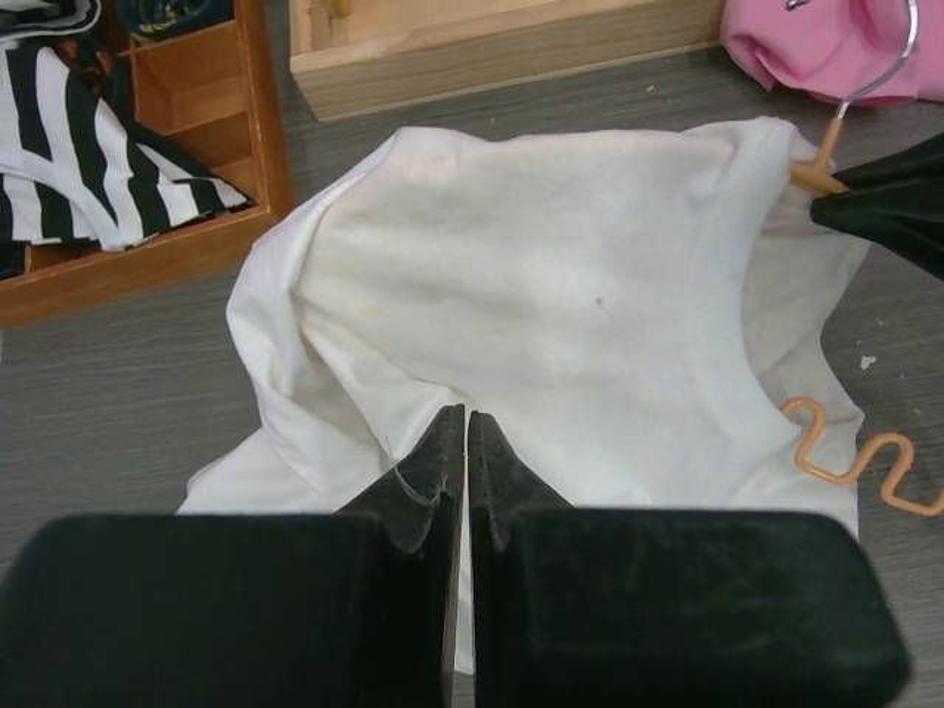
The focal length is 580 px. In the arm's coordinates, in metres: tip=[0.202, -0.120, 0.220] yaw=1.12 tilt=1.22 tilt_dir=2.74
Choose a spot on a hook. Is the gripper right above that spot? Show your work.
Hook: pixel (890, 438)
Where the gripper would land: (509, 500)
Gap right in the image ≈ 0.214 m
Gap up in the image ≈ 0.031 m
Image right, in the arm's axes = (cos(yaw), sin(yaw)) = (cos(1.12), sin(1.12)) = (0.436, 0.900)
Image up, in the arm's axes = (-sin(yaw), cos(yaw)) = (-0.900, 0.436)
Move = gap right × image right + gap up × image up = 0.214 × (0.436, 0.900) + 0.031 × (-0.900, 0.436) = (0.065, 0.206) m
Goal = tip + move = (0.202, -0.120) + (0.065, 0.206) = (0.267, 0.086) m
Length of the move = √(0.065² + 0.206²) = 0.216 m
Lined up (within 0.02 m)? 0.216 ≥ 0.02, so no
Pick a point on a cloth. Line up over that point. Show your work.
Cloth: pixel (621, 294)
Where the gripper would land: (509, 500)
Gap right in the image ≈ 0.056 m
Gap up in the image ≈ 0.076 m
Image right, in the arm's axes = (cos(yaw), sin(yaw)) = (cos(1.12), sin(1.12)) = (0.436, 0.900)
Image up, in the arm's axes = (-sin(yaw), cos(yaw)) = (-0.900, 0.436)
Move = gap right × image right + gap up × image up = 0.056 × (0.436, 0.900) + 0.076 × (-0.900, 0.436) = (-0.044, 0.084) m
Goal = tip + move = (0.202, -0.120) + (-0.044, 0.084) = (0.158, -0.036) m
Length of the move = √((-0.044)² + 0.084²) = 0.095 m
Lined up already (within 0.02 m)? 0.095 ≥ 0.02, so no
